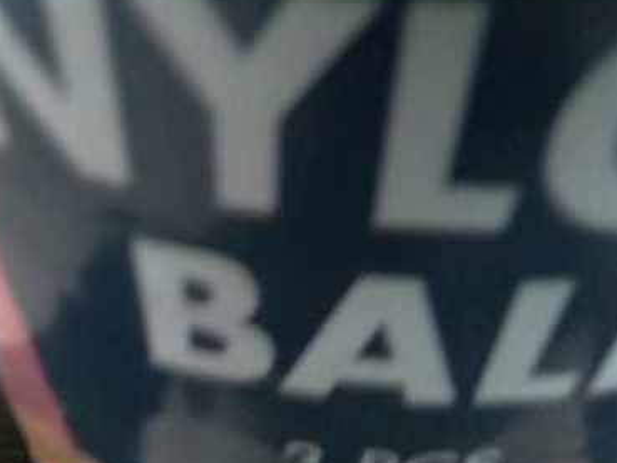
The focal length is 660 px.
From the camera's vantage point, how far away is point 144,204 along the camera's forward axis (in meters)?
0.039

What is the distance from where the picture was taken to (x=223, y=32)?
0.110ft

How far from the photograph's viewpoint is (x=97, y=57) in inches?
1.39

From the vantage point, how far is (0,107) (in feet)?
0.127

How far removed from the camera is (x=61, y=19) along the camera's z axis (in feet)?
0.114

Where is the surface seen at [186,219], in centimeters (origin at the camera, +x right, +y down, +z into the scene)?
(-0.7, -0.1, 3.9)

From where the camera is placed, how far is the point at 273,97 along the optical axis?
0.035 m

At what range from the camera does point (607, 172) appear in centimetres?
3.7

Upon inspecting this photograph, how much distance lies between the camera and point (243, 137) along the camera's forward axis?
36 millimetres

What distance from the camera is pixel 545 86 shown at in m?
0.034

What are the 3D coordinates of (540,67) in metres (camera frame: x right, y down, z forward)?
(0.011, -0.008, 0.034)

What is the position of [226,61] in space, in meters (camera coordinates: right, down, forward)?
(-0.004, -0.009, 0.034)

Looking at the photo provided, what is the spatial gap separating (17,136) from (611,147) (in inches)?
1.33
